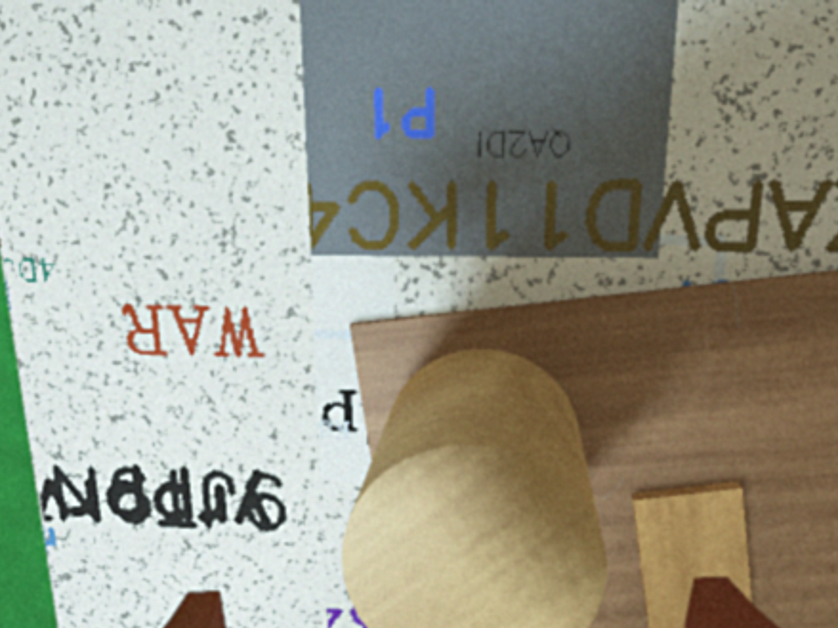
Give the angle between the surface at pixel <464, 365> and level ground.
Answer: 90 degrees
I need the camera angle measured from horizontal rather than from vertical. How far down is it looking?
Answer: 75 degrees
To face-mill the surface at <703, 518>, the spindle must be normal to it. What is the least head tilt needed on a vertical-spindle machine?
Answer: 0 degrees
